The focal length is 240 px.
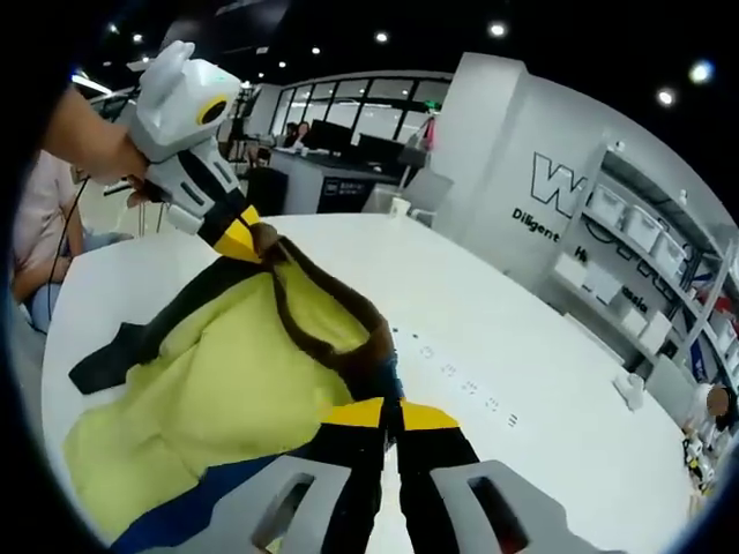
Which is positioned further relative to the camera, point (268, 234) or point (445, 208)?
point (445, 208)

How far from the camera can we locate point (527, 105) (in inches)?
64.20

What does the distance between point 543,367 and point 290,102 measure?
672.0cm

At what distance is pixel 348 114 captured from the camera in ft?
11.852

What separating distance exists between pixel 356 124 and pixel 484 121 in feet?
8.586

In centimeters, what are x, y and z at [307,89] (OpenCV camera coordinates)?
(-177.4, -468.0, 410.5)

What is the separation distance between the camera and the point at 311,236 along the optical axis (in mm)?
572

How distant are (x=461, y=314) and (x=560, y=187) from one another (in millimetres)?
2195

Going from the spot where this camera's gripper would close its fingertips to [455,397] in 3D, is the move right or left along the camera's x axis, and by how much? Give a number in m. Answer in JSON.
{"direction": "right", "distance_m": 0.084}

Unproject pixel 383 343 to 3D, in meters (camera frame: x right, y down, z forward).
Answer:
(0.000, 0.032, 0.142)

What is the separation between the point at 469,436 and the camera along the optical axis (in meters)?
0.243

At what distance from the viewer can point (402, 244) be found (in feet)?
2.320

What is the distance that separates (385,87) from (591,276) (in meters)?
3.947

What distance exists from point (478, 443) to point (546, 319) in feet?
1.757

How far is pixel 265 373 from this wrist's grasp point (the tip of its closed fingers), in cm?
12.9

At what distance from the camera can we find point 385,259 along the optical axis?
58.1 centimetres

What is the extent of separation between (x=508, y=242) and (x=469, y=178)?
2.440 feet

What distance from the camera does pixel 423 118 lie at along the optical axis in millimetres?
2832

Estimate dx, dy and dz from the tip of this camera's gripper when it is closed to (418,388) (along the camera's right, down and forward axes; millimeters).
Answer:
(33, 71, 163)

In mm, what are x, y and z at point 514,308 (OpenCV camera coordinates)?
(348, 53, 585)

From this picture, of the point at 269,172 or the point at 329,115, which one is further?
the point at 329,115

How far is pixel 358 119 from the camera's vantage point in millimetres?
3513

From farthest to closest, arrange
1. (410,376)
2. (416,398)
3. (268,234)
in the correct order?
(410,376) > (416,398) > (268,234)

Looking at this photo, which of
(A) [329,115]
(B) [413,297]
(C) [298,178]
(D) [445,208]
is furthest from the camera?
(A) [329,115]

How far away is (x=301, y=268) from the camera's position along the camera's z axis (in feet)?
0.572

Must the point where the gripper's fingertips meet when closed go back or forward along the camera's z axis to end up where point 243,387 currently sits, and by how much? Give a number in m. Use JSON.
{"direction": "forward", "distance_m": 0.050}

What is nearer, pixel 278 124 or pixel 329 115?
pixel 329 115
